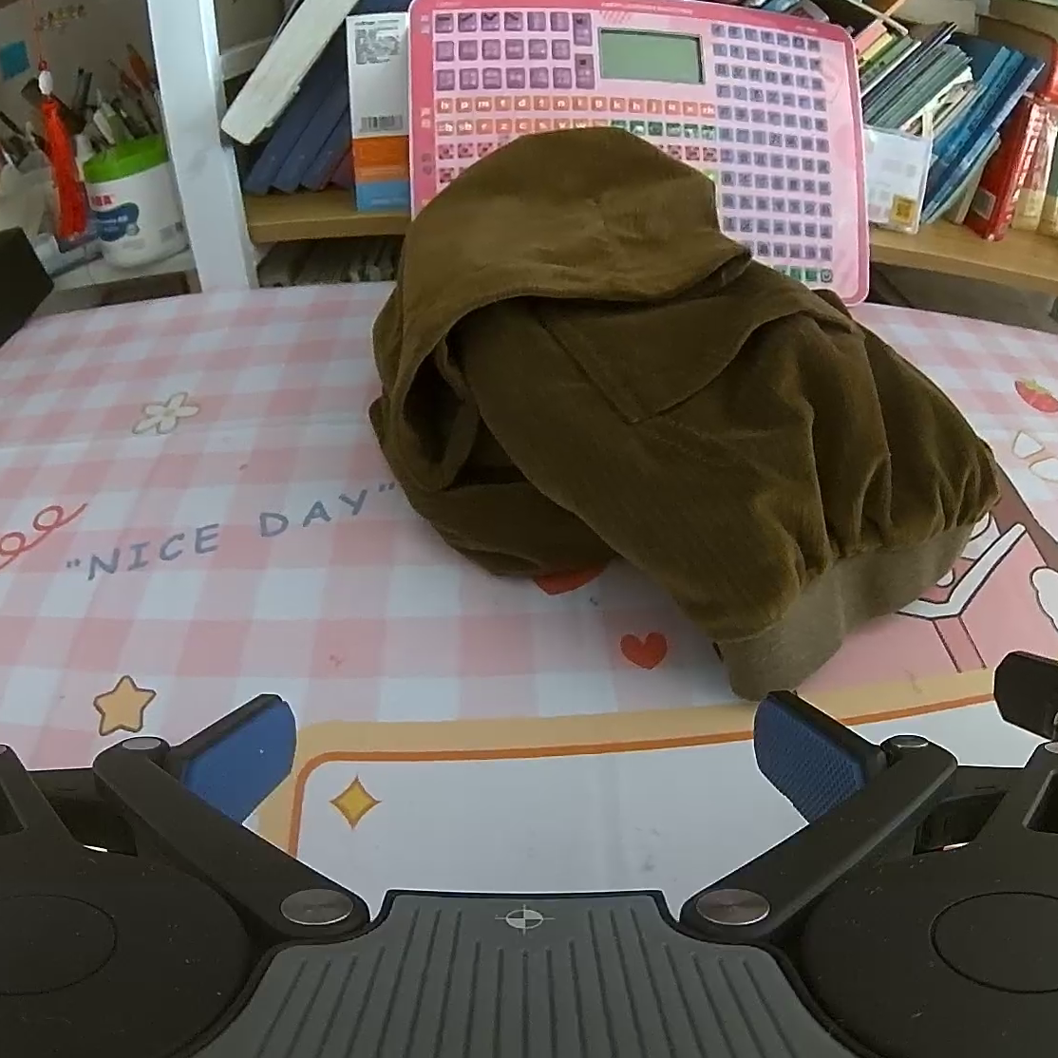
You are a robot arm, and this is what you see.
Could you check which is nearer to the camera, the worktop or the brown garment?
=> brown garment
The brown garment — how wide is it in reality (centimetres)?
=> 14.9
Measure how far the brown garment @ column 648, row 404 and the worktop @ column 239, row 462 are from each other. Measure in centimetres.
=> 19.7
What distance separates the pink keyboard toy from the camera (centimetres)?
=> 39.7
